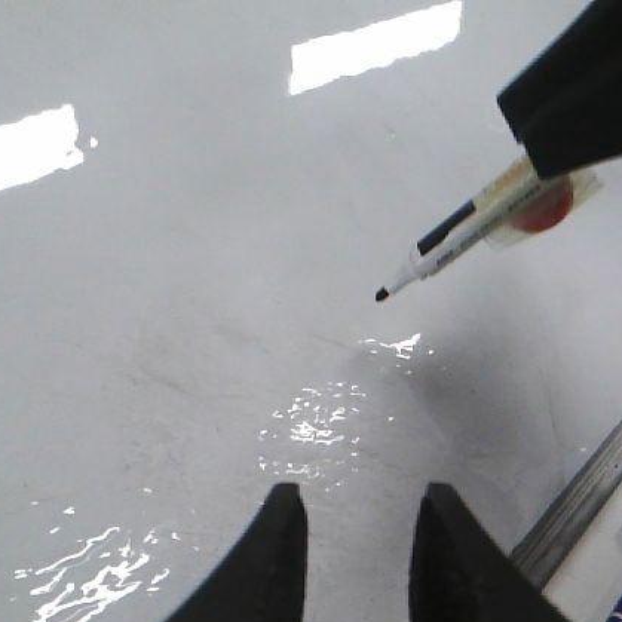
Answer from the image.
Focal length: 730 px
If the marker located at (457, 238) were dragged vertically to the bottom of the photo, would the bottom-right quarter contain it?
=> yes
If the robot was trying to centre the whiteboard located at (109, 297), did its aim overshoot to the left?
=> no
